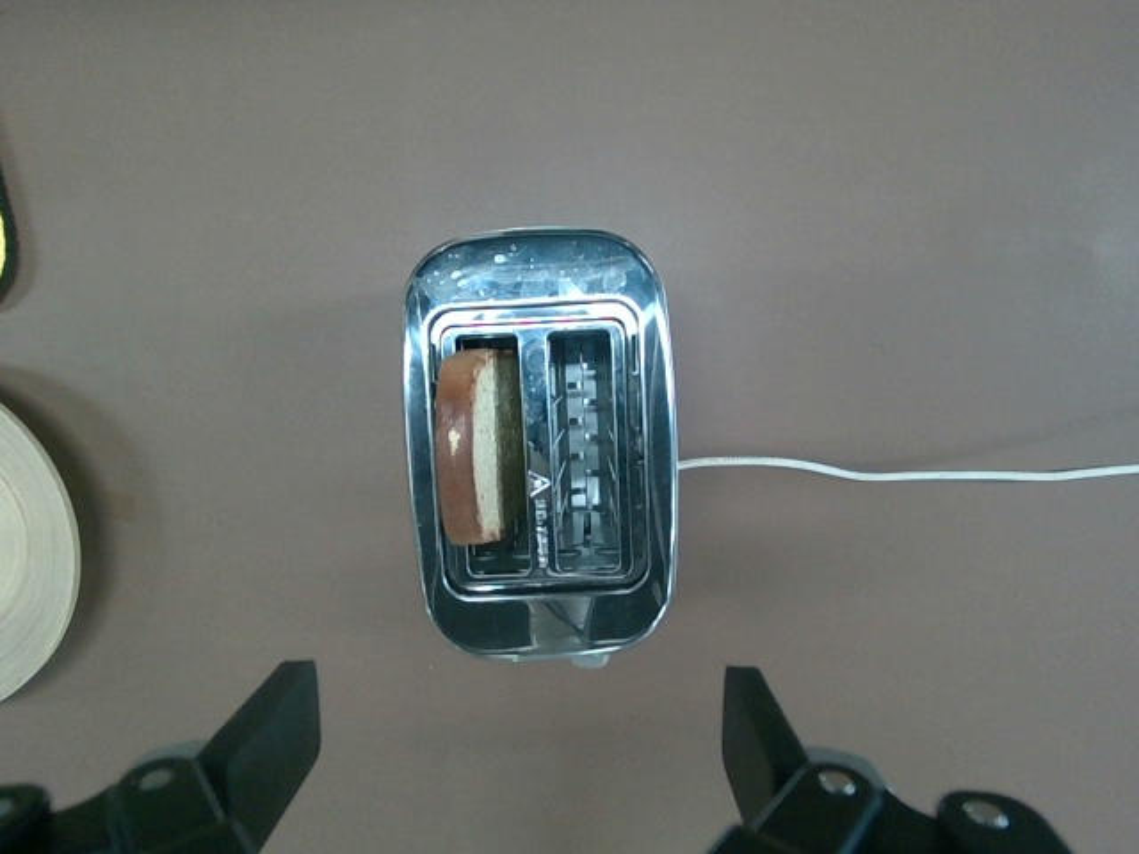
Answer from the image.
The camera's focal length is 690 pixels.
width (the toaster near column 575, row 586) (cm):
15
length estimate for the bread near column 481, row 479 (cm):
10
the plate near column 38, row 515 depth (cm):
55
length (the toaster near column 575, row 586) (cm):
25
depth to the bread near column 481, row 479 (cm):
36
